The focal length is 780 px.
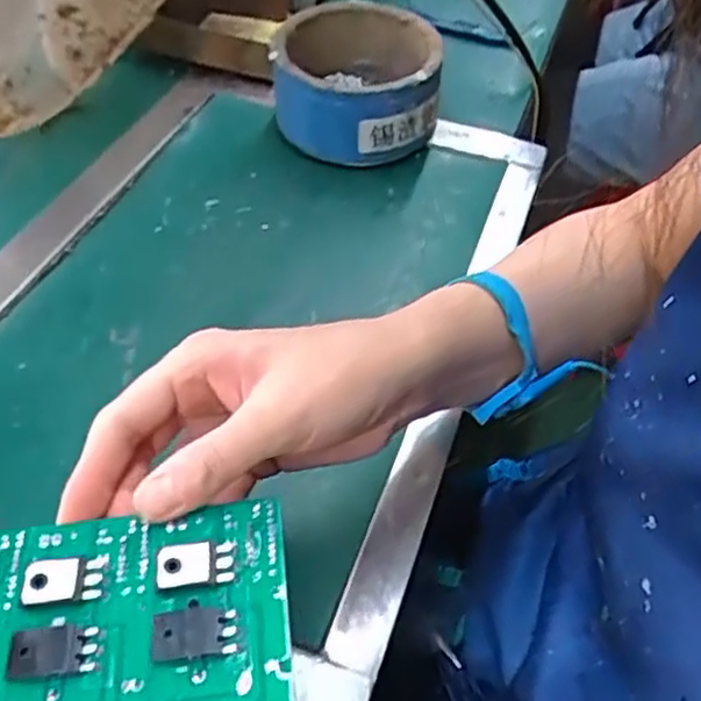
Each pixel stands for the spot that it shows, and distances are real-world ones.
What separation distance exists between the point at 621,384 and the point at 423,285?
20.4 cm

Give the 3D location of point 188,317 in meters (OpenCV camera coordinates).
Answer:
(-0.097, -0.020, 0.466)

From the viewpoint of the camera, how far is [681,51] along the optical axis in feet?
3.282

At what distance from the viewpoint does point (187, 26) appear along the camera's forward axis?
645 millimetres

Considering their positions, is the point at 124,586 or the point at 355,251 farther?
the point at 355,251

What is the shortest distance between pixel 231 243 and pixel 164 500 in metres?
0.275

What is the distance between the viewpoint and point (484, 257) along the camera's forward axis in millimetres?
520

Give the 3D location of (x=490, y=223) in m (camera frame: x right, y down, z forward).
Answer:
(0.096, -0.087, 0.534)

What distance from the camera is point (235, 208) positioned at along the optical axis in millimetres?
535

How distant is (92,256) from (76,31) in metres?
0.216

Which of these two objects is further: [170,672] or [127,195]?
[127,195]

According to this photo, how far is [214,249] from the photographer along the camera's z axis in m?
0.511

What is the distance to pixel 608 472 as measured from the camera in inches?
12.39

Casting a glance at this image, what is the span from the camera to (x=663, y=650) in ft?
0.904

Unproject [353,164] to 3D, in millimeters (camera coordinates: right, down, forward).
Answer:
(3, -137, 573)

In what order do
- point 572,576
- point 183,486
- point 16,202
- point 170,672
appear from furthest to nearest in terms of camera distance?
point 16,202 → point 572,576 → point 183,486 → point 170,672

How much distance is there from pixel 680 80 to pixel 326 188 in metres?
0.672

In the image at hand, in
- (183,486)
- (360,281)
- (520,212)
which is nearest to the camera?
(183,486)

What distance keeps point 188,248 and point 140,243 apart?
0.031 m

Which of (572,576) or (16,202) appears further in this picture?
(16,202)

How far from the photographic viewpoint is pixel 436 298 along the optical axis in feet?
1.144

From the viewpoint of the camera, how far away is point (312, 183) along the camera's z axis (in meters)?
0.556

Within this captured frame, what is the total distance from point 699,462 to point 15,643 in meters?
0.231
